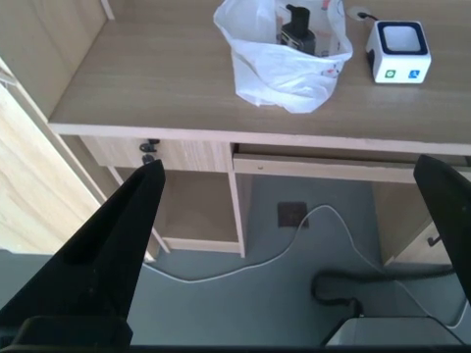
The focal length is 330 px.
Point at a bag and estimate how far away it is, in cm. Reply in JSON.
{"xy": [282, 59], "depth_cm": 50.5}
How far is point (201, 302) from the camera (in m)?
1.07
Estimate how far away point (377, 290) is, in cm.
108.1
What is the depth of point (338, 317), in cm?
104.6
